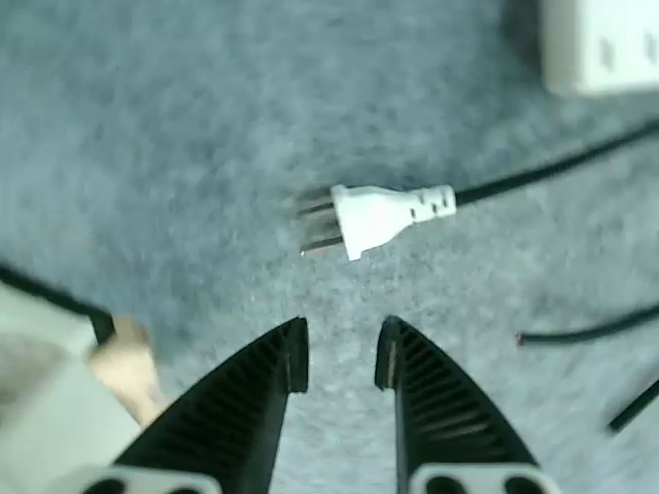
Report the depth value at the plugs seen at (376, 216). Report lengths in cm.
About 15.0 centimetres.
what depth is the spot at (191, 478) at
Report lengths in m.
About 0.076 metres.
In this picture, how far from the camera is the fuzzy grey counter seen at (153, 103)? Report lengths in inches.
About 5.5 inches.
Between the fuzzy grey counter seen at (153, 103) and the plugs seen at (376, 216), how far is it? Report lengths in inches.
About 3.0 inches.
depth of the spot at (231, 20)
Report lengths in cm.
About 13.3 centimetres.
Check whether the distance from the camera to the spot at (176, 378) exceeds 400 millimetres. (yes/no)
No.
